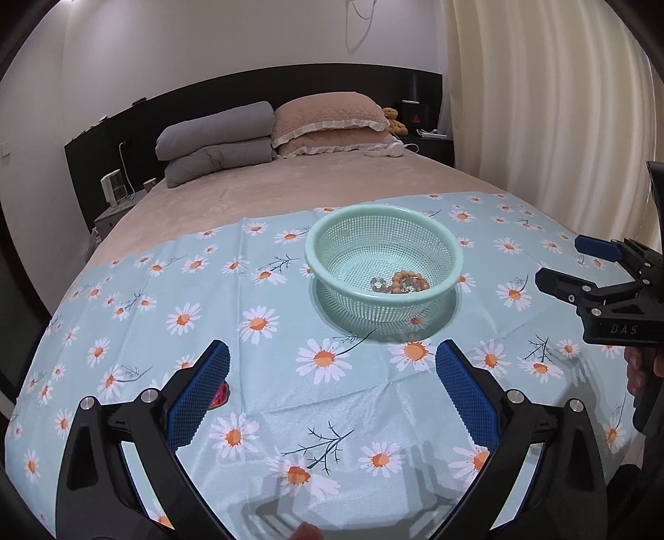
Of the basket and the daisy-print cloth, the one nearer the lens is the daisy-print cloth.
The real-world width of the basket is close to 7.4 inches.
